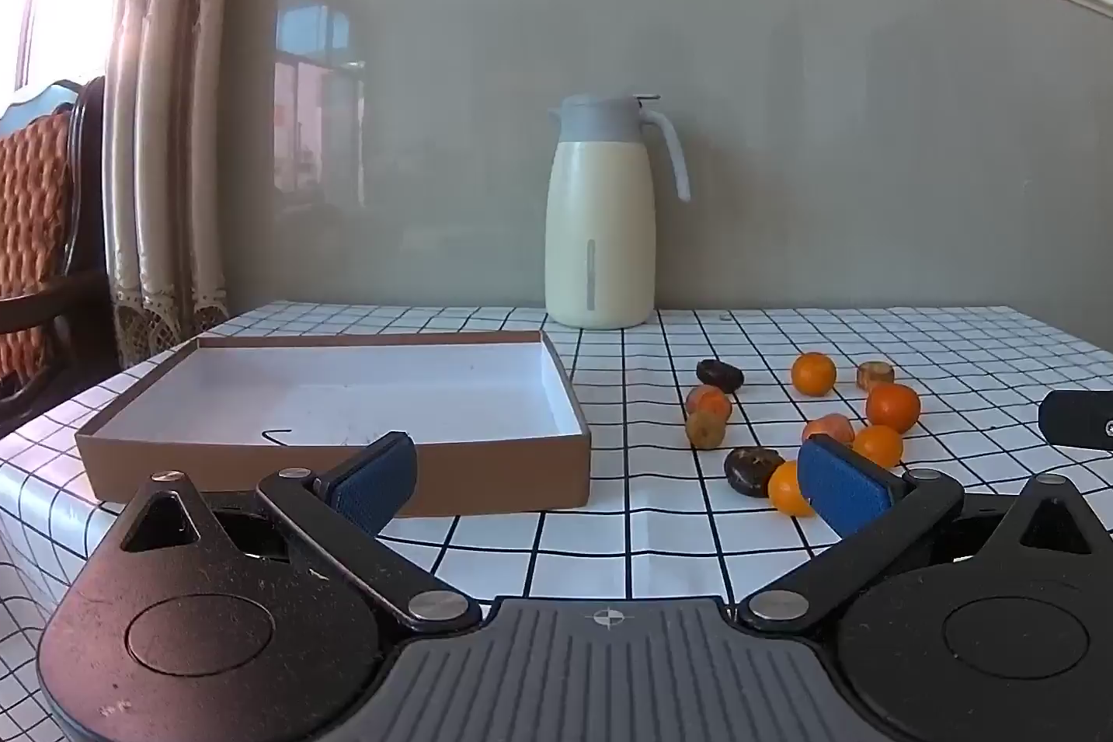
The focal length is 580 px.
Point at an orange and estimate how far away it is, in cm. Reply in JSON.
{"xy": [892, 405], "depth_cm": 38.6}
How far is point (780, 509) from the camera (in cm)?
30.0
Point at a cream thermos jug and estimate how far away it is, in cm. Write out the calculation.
Pixel: (599, 215)
Edge pixels: (611, 328), (624, 97)
Size in pixels = sqrt((624 - 611)^2 + (328 - 97)^2) = 231 px
Physical size: about 26.5 cm
Distance = focal length * physical size / size in pixels = 580 * 26.5 / 231 = 66.5 cm
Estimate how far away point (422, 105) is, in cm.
73.9
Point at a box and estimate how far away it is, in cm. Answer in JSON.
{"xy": [227, 412], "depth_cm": 38.9}
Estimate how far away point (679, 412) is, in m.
0.449
